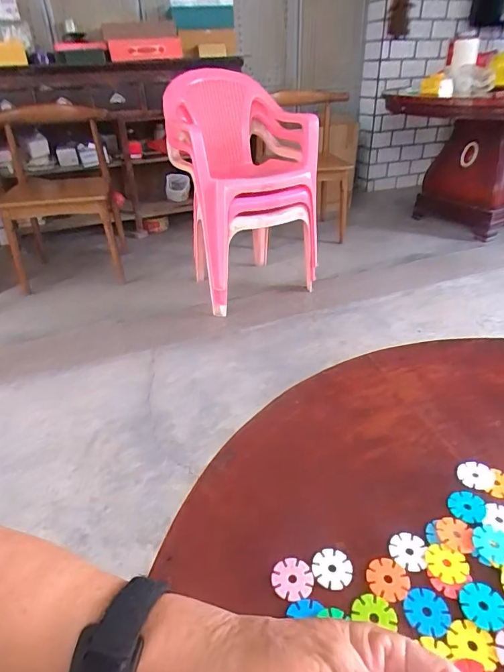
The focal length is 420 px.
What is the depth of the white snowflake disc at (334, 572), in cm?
33.8
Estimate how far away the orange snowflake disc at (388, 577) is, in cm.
33.1
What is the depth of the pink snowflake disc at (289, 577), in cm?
33.4
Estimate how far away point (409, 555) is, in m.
0.349
